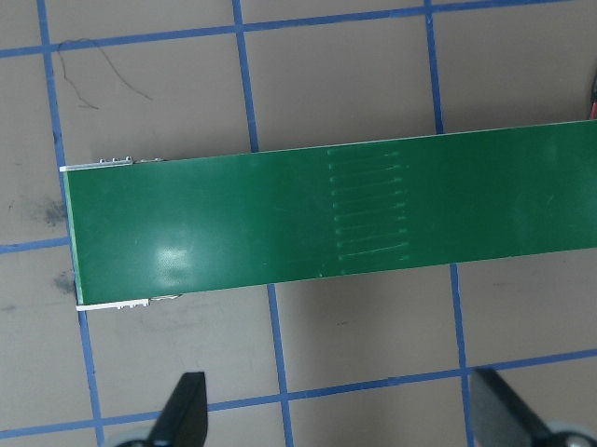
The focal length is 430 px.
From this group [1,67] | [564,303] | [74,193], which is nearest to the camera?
[74,193]

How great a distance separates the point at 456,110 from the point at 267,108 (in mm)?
246

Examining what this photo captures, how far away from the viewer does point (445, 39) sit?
558mm

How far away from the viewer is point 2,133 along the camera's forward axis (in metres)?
0.534

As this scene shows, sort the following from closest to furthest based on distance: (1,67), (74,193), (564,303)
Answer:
(74,193) < (1,67) < (564,303)

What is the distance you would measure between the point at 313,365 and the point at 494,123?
39.6 cm

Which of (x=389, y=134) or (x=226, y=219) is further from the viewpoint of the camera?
(x=389, y=134)

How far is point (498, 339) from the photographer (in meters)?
0.574

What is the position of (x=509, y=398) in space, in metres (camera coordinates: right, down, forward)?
(0.058, 0.050, 0.122)

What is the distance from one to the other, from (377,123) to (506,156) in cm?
16.0

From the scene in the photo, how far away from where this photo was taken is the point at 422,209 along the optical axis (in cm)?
48.7

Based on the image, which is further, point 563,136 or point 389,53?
point 389,53

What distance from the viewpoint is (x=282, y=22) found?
547 millimetres

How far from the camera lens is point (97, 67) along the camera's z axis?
1.762ft

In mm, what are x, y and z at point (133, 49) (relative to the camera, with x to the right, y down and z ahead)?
(-213, -214, 539)

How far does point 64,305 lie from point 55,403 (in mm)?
127

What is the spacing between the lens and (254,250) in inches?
18.87

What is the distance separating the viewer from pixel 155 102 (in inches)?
21.35

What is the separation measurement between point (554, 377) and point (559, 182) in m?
0.275

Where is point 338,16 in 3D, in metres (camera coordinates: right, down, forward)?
(0.044, -0.262, 0.550)

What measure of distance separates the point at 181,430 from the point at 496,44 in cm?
60.3

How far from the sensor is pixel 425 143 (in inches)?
19.10
